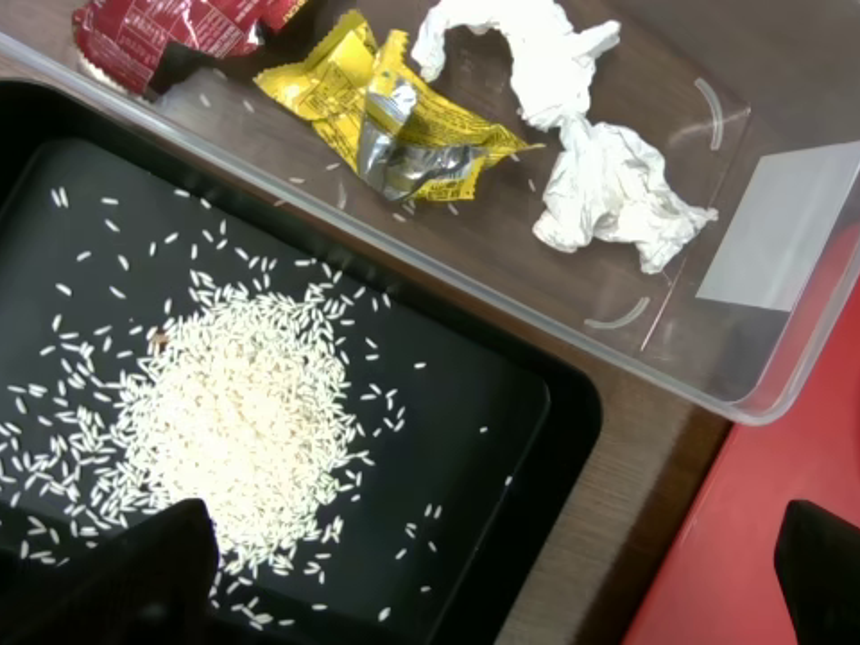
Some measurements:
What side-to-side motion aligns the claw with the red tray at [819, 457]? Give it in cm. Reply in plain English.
Probably 19.5 cm right.
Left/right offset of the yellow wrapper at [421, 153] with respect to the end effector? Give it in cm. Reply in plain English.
Estimate: 3.3 cm left.
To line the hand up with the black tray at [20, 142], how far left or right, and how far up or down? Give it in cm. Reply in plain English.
Correction is 18.4 cm left and 3.8 cm up.
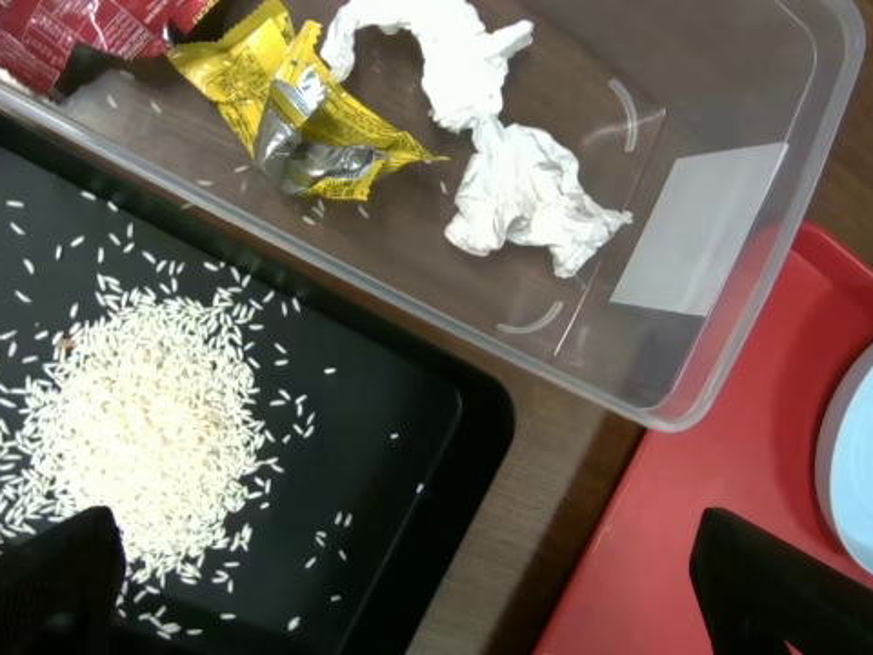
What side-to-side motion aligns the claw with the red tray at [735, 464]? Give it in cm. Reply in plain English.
Probably 19.5 cm right.
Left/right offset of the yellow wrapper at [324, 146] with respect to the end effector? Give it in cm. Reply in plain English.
Estimate: 3.6 cm left.
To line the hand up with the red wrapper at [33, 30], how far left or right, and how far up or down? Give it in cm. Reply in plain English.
Correction is 13.7 cm left and 7.7 cm up.
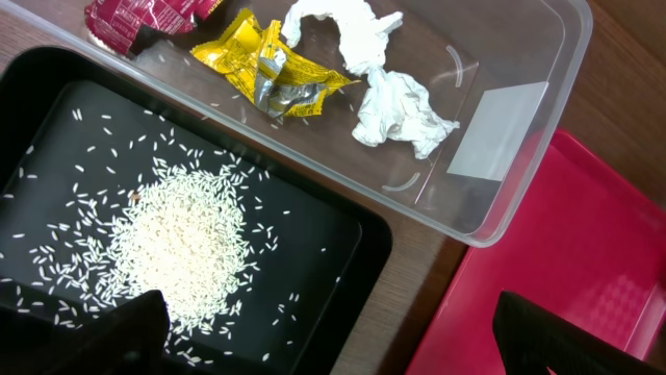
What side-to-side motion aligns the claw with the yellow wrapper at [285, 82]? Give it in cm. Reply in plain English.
Probably 3.4 cm left.
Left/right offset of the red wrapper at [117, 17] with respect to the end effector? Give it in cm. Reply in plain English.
Estimate: 13.9 cm left.
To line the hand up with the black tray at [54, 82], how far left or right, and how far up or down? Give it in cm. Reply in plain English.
Correction is 18.3 cm left and 3.8 cm up.
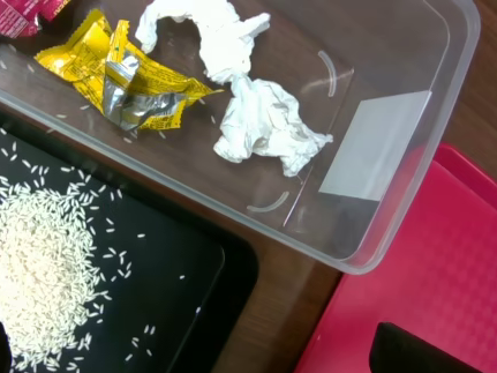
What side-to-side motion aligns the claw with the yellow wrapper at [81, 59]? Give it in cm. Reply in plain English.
Probably 7.4 cm left.
